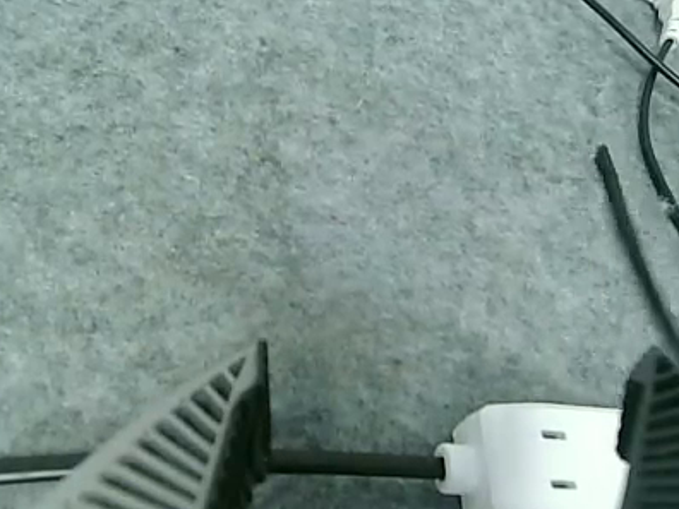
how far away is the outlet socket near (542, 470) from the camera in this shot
18.9 cm
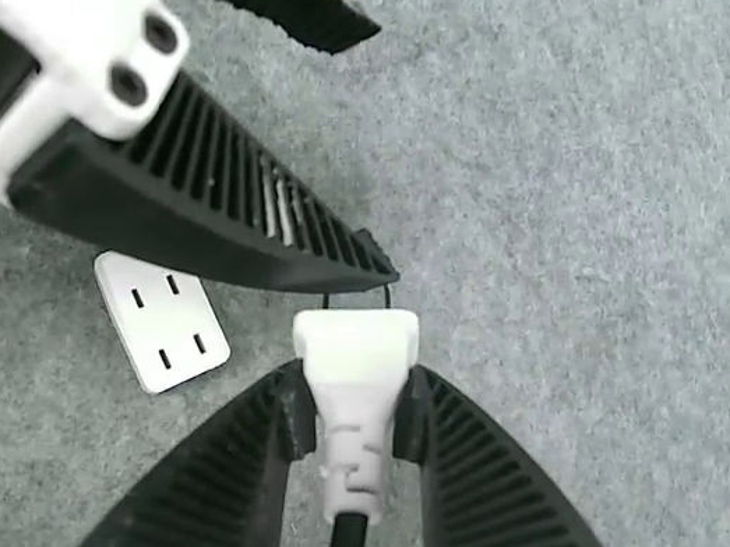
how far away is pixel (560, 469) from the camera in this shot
30.3 cm
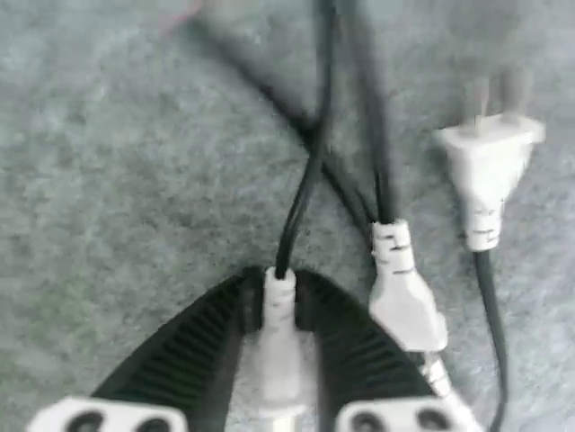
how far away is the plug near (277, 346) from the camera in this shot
11.7 cm
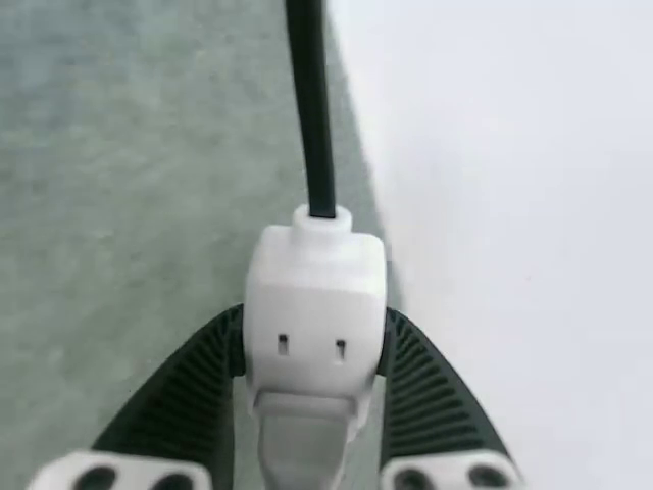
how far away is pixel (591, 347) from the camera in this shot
34.8 cm
